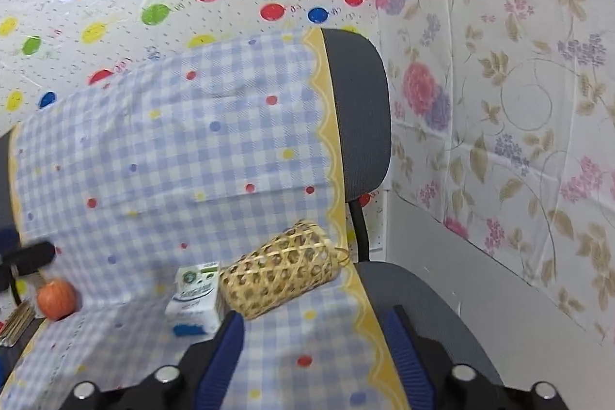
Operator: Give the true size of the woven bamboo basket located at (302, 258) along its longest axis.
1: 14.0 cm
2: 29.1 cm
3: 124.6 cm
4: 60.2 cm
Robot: 1
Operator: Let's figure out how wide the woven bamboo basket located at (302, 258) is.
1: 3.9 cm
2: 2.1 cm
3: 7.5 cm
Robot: 3
